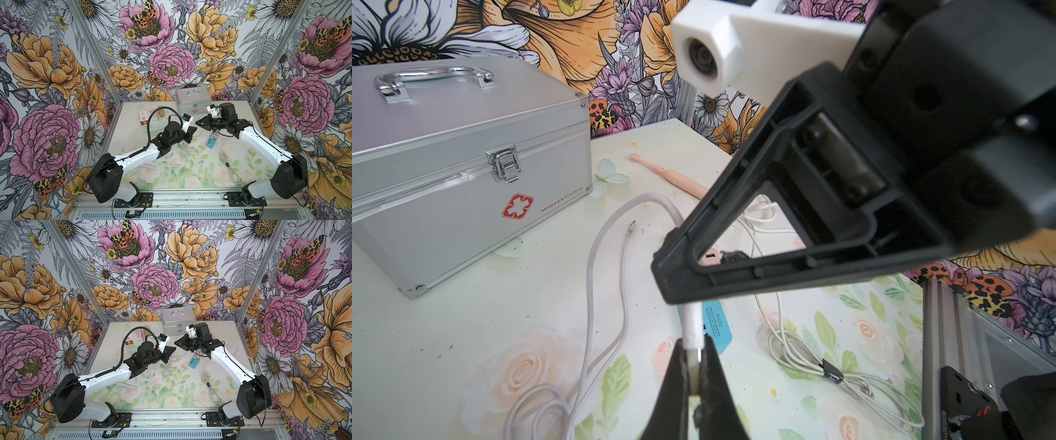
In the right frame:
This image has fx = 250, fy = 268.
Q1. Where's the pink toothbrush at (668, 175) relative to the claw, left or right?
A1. Left.

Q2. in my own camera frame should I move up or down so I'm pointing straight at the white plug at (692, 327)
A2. Up.

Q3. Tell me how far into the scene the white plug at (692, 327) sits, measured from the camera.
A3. Around 0.09 m.

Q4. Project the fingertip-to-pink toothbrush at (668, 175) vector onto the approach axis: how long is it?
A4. Around 0.43 m.

